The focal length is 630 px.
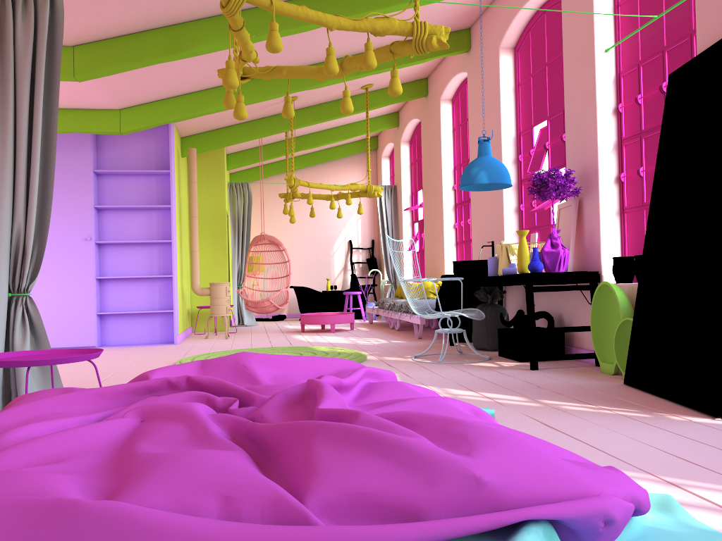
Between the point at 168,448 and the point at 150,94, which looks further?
the point at 150,94

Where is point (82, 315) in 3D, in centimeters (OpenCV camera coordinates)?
(-363, 49, 816)

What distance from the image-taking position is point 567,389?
14.1ft

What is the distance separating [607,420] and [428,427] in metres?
2.10

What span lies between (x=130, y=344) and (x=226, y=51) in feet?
13.6

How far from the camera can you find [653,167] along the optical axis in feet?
16.4

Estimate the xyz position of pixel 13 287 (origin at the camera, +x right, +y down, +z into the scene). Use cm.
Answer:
(-215, 6, 387)

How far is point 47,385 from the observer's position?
379cm

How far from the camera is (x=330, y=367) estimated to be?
8.75ft

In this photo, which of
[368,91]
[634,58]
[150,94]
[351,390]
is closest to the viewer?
[351,390]

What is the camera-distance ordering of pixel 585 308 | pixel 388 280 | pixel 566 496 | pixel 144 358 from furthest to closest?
pixel 388 280 → pixel 144 358 → pixel 585 308 → pixel 566 496

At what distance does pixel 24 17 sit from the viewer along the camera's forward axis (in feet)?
12.8

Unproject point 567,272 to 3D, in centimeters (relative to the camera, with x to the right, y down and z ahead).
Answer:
(176, -5, 532)

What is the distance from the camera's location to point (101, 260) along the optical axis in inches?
332

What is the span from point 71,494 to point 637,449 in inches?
95.0

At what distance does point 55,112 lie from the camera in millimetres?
3913

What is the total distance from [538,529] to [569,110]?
523cm

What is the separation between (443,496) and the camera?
4.24ft

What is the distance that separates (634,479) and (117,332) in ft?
24.6

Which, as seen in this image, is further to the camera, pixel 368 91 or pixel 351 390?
pixel 368 91

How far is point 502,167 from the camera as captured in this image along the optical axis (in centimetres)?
611

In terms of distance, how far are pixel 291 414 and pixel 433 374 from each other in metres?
3.52

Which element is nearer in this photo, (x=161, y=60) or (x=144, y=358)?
(x=161, y=60)
